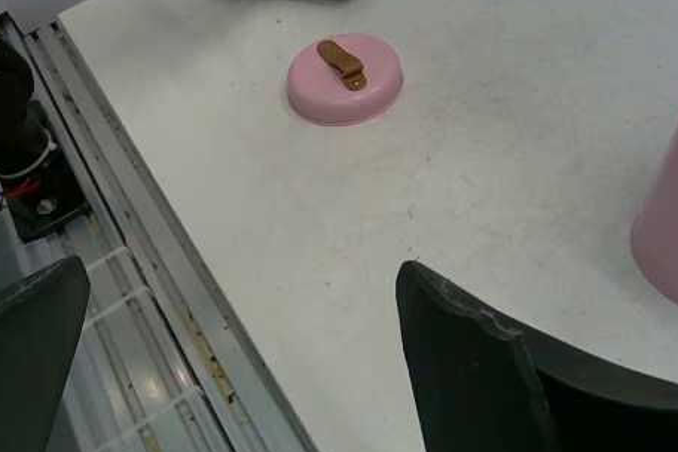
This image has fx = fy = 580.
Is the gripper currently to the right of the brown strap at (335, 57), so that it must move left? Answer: no
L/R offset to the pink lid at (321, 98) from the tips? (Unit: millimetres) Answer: right by 55 millimeters
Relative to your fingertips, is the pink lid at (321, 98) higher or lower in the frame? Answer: higher
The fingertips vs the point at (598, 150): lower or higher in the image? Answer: lower
